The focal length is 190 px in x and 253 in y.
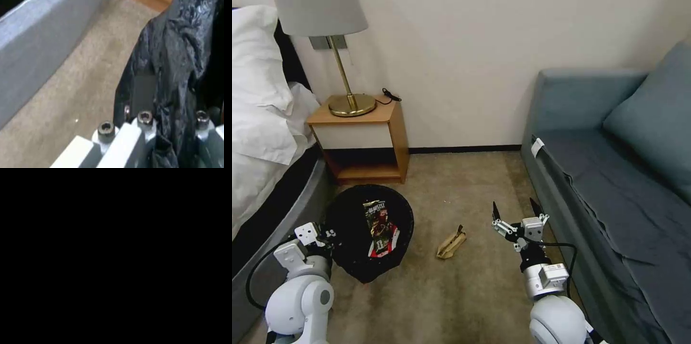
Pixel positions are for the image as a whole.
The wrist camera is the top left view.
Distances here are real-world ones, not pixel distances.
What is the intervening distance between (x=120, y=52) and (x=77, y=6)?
0.173 metres

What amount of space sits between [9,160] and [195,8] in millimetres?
489

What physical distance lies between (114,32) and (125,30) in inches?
1.51

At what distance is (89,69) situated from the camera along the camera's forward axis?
23.88 inches

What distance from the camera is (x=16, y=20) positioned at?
1.413ft

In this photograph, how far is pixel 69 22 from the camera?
555 mm

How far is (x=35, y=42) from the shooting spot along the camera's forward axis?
47.3cm

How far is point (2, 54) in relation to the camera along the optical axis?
41.3 cm

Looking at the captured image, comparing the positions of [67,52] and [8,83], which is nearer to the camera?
[8,83]

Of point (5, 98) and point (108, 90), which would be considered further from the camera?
point (108, 90)

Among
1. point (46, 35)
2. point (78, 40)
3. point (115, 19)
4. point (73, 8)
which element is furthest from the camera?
point (115, 19)

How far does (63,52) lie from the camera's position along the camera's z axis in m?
0.585

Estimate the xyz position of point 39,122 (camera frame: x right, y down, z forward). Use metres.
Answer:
(-0.176, 0.071, 0.521)

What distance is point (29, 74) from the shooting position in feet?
1.645

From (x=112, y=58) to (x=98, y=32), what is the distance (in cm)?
10.1

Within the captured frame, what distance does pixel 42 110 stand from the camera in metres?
0.537

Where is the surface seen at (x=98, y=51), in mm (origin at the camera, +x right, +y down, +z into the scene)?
(-41, -80, 641)
